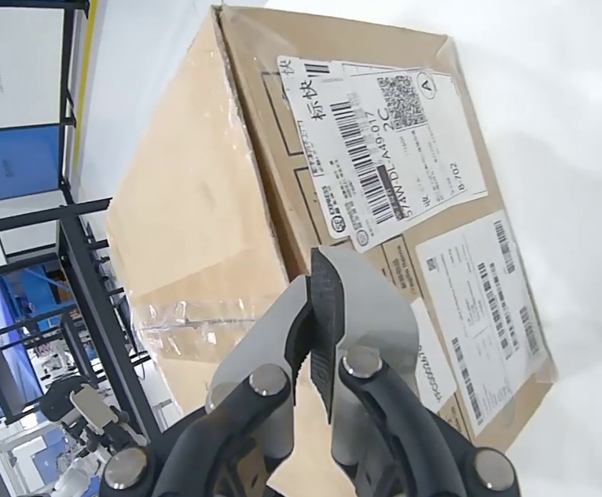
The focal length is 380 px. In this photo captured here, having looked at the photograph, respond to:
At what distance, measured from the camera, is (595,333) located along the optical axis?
214 millimetres

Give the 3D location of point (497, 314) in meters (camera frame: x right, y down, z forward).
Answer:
(0.112, 0.041, 0.209)

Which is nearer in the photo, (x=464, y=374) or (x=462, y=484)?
(x=462, y=484)

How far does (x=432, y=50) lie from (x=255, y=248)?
6.48 inches

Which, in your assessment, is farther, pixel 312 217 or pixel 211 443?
pixel 312 217

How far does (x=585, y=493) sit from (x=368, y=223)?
0.865 feet

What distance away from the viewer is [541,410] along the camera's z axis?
25.4cm

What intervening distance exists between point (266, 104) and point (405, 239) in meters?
0.085

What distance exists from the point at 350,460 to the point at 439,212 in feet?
0.456

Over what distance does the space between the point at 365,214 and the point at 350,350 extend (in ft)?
0.292

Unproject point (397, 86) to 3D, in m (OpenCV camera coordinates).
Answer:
(0.049, -0.081, 0.195)

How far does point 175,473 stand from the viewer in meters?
0.066

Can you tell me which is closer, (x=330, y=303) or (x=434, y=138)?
(x=330, y=303)

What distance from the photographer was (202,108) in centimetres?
16.5

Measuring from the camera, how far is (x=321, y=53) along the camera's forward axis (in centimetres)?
16.8

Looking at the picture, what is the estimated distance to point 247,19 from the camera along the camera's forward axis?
14.9 cm

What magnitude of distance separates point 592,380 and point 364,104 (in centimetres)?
22.1

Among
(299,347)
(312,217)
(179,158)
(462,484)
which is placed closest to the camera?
(462,484)

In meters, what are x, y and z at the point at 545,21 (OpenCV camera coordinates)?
(0.128, -0.119, 0.189)

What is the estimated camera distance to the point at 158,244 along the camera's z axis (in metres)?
0.267

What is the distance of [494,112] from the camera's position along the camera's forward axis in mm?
224

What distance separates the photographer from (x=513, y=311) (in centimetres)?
22.0

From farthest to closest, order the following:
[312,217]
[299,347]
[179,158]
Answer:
[179,158], [312,217], [299,347]
